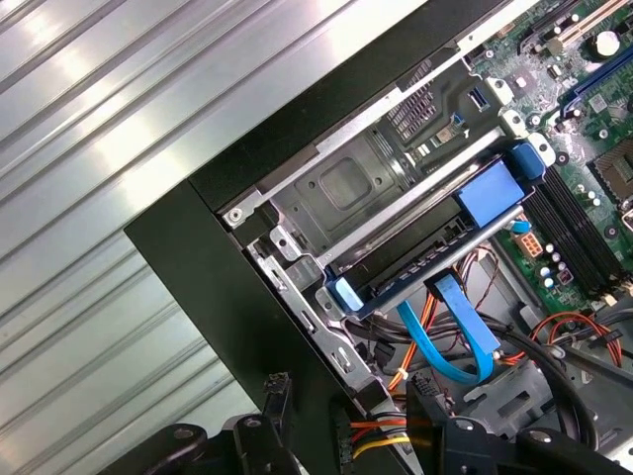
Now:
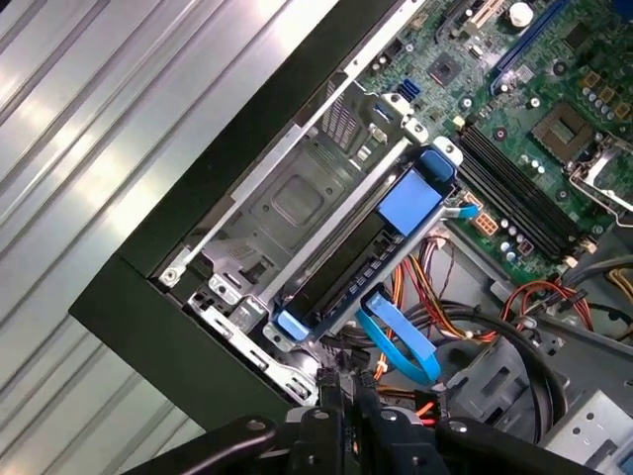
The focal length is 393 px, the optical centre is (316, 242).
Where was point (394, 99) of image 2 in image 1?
[498, 84]
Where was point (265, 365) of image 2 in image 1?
[313, 329]
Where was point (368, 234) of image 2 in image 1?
[442, 217]
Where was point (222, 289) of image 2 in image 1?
[282, 242]
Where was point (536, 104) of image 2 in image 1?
[604, 136]
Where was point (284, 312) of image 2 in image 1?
[342, 279]
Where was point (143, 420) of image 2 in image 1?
[143, 373]
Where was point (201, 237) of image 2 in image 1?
[274, 184]
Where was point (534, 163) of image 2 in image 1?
[590, 194]
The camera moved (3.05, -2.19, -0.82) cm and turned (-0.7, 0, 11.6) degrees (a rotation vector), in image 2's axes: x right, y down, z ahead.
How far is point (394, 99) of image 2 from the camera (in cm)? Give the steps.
Same point in image 1: (498, 84)
Lens distortion: small
Without the rotation = (498, 84) rotated by (0.7, 0, -11.6) degrees = (463, 45)
Shift in x = 463 - 394 = 69 px
Pixels from centre = 463 - 316 = 147 px
Depth = (focal length * move right - pixels from centre * move ahead) / shift = (393 * 3.05 - 147 * (-0.82)) / 69 = (1198.65 - (-120.54)) / 69 = 1319.19 / 69 = 19.1 cm
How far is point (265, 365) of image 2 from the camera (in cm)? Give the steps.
Same point in image 1: (313, 329)
Lens distortion: small
Without the rotation = (313, 329) rotated by (0.7, 0, -11.6) degrees = (330, 323)
Shift in x = 330 - 265 = 65 px
Pixels from centre = 330 - 316 = 14 px
Depth = (focal length * move right - pixels from centre * move ahead) / shift = (393 * 3.05 - 14 * (-0.82)) / 65 = (1198.65 - (-11.48)) / 65 = 1210.13 / 65 = 18.6 cm
